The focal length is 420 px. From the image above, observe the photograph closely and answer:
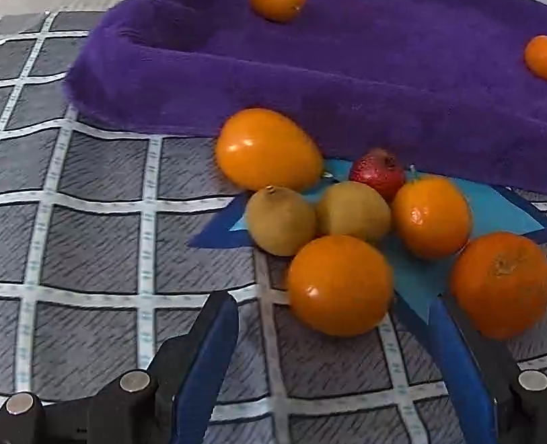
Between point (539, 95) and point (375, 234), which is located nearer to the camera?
point (375, 234)

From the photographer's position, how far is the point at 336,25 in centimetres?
24.2

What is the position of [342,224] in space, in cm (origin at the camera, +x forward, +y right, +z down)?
(14.0, 2.4, 0.1)

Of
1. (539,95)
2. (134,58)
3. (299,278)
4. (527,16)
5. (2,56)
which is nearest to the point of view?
(299,278)

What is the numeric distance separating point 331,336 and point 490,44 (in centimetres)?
26.4

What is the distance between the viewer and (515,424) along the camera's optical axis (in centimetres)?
6.3

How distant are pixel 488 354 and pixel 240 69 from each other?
13.0cm

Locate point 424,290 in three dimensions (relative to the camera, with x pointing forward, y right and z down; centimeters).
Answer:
(14.8, 5.6, 2.7)

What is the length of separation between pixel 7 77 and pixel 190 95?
12.0 centimetres

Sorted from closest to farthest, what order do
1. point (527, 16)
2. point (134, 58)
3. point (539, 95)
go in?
point (134, 58) → point (539, 95) → point (527, 16)

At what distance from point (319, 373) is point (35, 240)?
0.361ft

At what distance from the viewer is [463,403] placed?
79 millimetres

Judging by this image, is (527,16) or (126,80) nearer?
(126,80)

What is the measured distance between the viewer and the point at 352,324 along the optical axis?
121 mm

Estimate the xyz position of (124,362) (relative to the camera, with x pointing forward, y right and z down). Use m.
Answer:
(0.120, -0.048, 0.044)

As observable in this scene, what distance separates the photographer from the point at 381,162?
0.516 ft

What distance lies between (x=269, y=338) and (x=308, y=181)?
0.201ft

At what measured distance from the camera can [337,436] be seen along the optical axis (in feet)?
0.369

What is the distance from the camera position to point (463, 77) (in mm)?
230

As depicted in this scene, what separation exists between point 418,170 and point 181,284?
114mm

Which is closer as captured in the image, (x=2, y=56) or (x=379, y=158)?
(x=379, y=158)

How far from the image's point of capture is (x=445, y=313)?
9.8cm

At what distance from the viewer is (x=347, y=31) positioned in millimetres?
238
